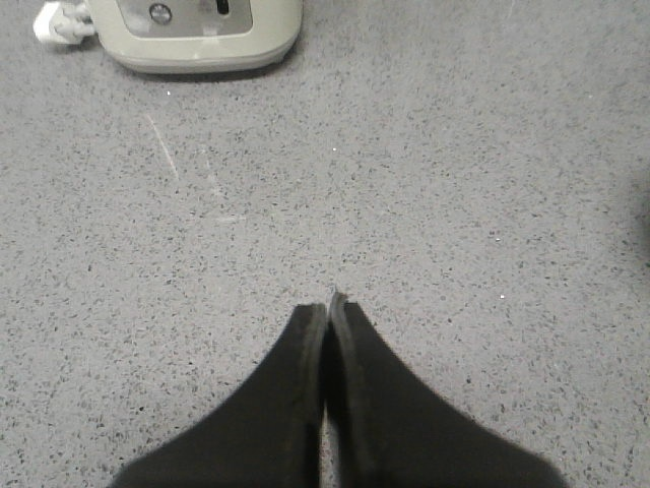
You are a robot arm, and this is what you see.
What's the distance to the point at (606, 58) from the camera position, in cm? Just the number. 39.7
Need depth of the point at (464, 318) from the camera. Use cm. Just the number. 27.7
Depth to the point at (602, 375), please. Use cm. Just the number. 26.0
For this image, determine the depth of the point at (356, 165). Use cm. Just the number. 33.8
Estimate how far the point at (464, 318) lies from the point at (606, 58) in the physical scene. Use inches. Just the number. 10.4
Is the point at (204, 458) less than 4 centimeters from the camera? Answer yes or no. No.
